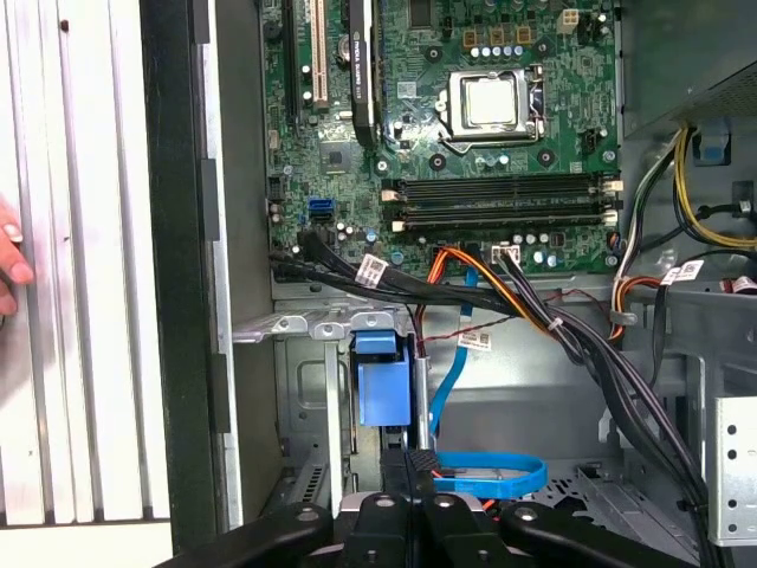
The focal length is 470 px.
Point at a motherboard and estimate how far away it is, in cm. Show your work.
Location: (432, 123)
Opposite edges: (267, 138), (616, 138)
Apparent span = 616 - 267 = 349 px
Physical span ≈ 24.4 cm
Distance = focal length * physical span / apparent span = 470 * 24.4 / 349 = 32.9 cm
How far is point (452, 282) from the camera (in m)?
0.328
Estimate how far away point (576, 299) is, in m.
0.334
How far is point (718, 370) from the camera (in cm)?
23.1
